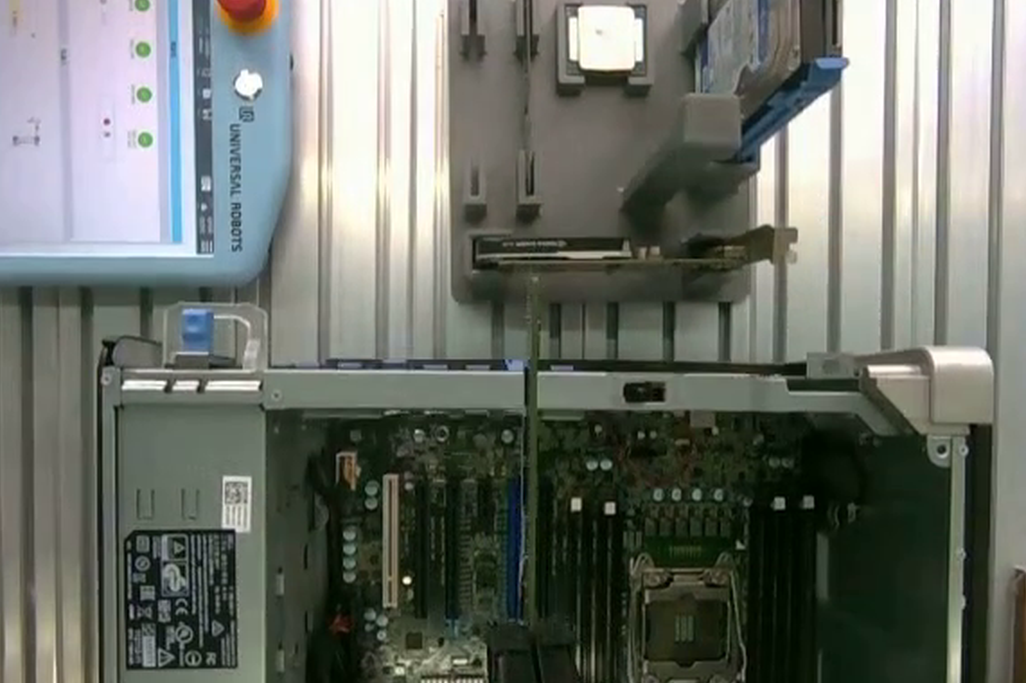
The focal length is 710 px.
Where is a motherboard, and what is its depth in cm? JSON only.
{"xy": [671, 523], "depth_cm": 47.7}
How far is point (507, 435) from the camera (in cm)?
47.1
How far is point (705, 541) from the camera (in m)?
0.480
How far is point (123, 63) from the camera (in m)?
0.443
